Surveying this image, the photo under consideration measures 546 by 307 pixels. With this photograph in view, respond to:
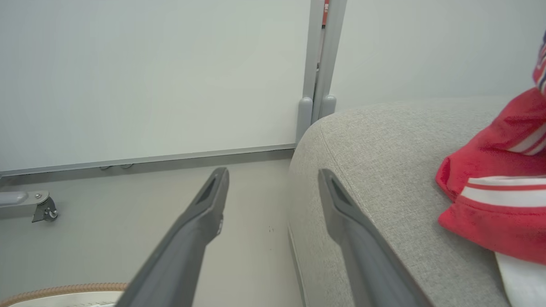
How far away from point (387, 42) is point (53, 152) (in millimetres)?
950

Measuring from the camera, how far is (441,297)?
16.2 cm

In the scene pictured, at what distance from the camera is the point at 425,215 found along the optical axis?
207mm

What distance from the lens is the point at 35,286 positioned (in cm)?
44.9

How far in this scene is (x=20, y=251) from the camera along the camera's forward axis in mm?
505

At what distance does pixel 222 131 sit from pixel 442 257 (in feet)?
1.865

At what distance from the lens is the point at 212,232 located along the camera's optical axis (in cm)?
8.9

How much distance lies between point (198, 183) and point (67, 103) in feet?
1.267

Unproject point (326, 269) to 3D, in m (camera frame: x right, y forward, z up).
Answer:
(0.060, 0.251, -0.130)

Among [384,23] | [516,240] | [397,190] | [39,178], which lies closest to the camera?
[516,240]

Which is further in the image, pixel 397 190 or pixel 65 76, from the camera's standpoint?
pixel 65 76

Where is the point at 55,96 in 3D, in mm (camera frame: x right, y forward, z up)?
(-526, 507, 139)

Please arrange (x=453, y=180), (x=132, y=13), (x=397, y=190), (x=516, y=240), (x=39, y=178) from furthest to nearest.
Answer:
(x=39, y=178) → (x=132, y=13) → (x=397, y=190) → (x=453, y=180) → (x=516, y=240)

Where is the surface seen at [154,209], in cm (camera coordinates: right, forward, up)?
(-33.1, 61.1, -15.6)

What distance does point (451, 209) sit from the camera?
180mm

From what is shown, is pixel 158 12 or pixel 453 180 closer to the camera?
pixel 453 180

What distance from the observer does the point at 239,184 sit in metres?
0.683

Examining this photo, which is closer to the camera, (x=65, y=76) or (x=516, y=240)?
(x=516, y=240)

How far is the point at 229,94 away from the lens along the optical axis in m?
0.582

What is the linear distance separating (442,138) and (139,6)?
22.50 inches

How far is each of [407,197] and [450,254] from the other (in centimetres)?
6.0

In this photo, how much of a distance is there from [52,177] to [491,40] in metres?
1.370

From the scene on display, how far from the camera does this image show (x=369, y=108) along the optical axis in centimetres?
36.2
